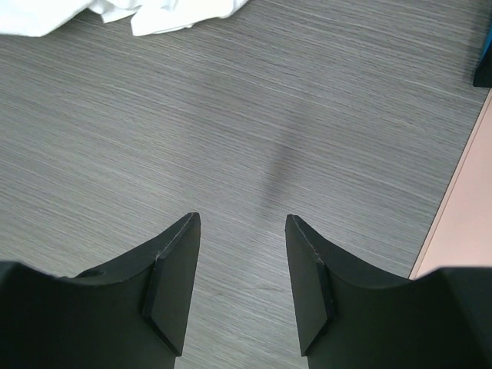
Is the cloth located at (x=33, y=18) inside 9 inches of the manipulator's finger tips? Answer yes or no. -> no
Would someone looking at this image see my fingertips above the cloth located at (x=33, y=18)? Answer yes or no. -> no
